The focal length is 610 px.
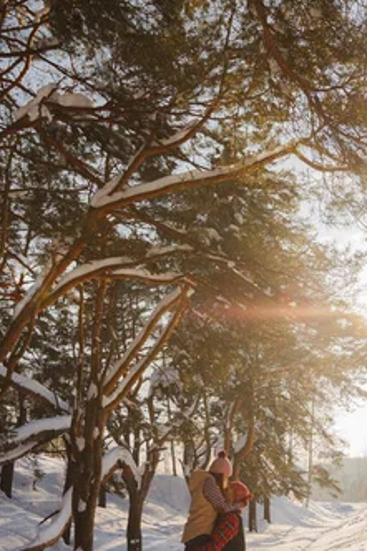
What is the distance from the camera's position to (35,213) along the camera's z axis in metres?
7.18

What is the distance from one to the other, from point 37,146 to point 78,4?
249 centimetres

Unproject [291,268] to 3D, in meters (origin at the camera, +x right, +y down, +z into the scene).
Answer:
(1.52, -0.10, 8.58)

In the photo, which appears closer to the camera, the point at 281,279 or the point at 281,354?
the point at 281,279

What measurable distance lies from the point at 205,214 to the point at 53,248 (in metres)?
2.03

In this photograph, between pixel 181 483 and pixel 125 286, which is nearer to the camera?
pixel 125 286

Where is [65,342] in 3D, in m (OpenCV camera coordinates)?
(-2.81, 1.62, 14.77)

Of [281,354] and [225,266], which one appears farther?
[281,354]

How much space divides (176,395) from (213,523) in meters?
8.62

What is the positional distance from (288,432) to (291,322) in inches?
422

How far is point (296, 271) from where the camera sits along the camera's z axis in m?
8.66

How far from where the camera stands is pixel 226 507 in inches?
195

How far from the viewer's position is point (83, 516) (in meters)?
11.2

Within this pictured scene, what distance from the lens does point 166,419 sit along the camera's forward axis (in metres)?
17.2

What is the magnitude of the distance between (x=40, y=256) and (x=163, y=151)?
380cm

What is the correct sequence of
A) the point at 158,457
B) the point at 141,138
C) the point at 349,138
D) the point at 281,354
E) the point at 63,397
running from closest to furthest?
the point at 349,138 < the point at 141,138 < the point at 281,354 < the point at 63,397 < the point at 158,457

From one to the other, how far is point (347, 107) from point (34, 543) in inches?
311

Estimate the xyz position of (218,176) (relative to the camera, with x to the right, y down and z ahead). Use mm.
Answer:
(391, -1089, 6845)

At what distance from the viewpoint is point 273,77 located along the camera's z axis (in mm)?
6244

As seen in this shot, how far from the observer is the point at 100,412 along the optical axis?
1108 centimetres

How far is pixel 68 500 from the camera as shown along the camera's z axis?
36.1 ft

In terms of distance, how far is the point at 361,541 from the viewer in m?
16.9

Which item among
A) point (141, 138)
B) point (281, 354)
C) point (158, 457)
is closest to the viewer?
point (141, 138)
